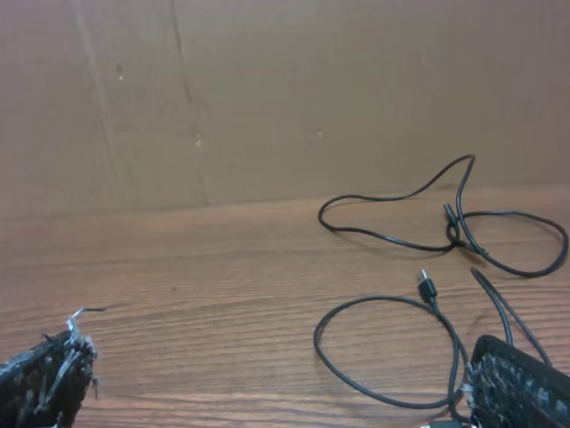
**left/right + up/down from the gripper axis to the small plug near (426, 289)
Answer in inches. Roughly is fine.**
5 inches to the right, then 6 inches down

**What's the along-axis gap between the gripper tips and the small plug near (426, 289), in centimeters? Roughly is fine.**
approximately 24 centimeters

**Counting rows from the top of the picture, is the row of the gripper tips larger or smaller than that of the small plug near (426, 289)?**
larger

